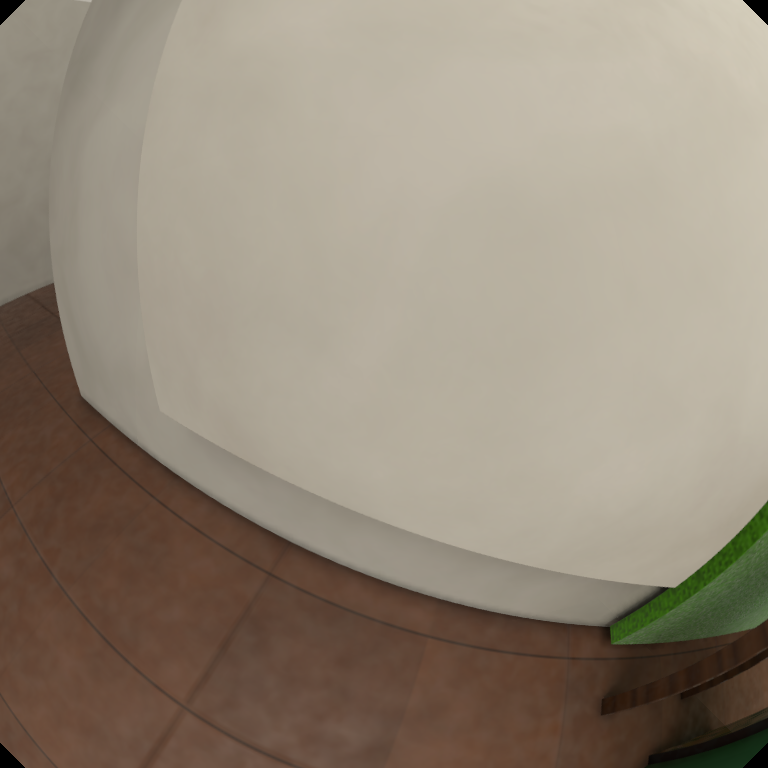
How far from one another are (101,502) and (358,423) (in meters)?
0.734

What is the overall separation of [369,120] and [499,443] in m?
0.289

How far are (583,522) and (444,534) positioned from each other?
0.549 ft

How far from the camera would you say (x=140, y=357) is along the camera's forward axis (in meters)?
0.493

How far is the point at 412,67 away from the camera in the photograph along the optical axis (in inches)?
5.78

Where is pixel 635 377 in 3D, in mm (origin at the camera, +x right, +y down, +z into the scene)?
(205, -5, 202)

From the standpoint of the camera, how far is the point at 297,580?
1.755 feet

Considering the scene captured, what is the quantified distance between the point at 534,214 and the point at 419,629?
67.4 cm

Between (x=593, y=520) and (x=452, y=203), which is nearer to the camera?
(x=452, y=203)

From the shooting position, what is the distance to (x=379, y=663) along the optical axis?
0.417 metres

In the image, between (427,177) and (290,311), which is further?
(290,311)

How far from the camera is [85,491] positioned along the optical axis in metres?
0.512

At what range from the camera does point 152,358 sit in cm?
38.0

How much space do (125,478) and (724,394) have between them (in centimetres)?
109.0

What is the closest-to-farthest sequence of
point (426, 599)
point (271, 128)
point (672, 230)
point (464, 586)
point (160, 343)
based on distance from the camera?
point (672, 230)
point (271, 128)
point (160, 343)
point (464, 586)
point (426, 599)

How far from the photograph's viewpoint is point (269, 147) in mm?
204

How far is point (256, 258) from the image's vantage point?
0.258 m

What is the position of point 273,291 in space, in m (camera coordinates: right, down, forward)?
(-0.101, -0.084, 0.269)

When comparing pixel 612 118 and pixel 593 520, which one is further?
pixel 593 520

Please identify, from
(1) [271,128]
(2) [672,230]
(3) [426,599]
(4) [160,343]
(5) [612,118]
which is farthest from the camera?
(3) [426,599]

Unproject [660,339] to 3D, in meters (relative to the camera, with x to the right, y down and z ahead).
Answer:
(0.218, -0.035, 0.181)

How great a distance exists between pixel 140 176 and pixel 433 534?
0.580 m

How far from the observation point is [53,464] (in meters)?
0.518
